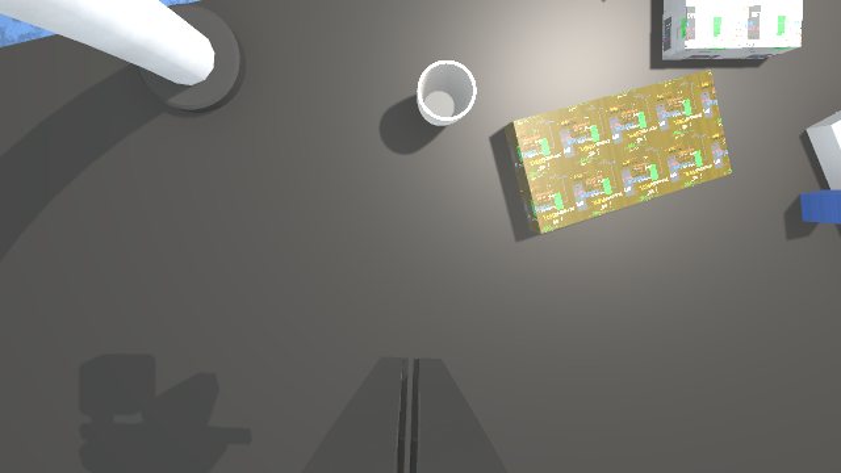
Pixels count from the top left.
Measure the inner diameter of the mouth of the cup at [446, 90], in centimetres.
4.2 centimetres
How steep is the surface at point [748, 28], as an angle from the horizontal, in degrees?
0 deg
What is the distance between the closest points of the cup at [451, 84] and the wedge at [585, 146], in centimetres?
4.3 centimetres
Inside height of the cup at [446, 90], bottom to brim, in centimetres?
7.0 centimetres
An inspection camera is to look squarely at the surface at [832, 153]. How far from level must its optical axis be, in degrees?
0 deg
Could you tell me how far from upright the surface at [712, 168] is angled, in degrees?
80 deg
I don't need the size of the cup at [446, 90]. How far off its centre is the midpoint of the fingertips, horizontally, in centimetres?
12.9 centimetres
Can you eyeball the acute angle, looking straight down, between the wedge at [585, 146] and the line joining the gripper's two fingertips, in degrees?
18 deg
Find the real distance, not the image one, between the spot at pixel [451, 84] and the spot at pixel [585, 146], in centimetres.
13.4 centimetres
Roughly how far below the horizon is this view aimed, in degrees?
84 deg
